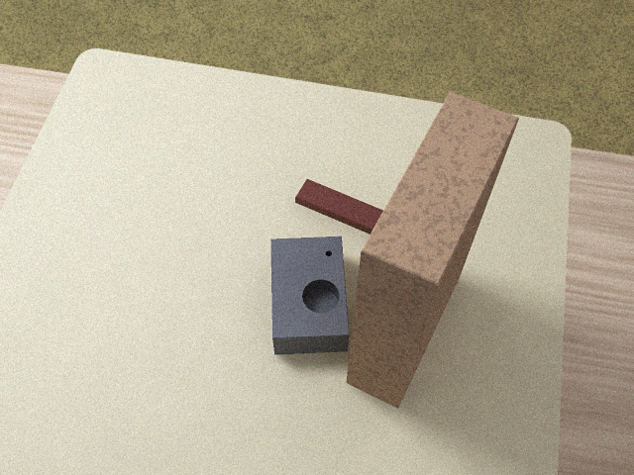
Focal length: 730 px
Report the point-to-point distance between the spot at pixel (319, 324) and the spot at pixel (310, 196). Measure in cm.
12.9

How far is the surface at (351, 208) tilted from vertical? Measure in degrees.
90

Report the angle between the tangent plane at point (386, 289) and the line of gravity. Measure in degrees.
0

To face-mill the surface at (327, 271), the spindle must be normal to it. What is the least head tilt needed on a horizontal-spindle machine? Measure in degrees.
90

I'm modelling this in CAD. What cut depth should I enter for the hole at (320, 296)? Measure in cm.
1.6

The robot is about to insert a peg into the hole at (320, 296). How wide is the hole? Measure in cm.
2.8

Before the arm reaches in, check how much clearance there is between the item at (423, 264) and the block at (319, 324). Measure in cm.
1.0

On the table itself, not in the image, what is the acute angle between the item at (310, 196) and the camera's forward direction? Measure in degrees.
64

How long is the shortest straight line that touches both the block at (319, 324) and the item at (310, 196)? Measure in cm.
2.9

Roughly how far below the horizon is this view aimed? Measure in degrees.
60

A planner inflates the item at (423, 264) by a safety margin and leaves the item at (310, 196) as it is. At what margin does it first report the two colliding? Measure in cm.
2.9

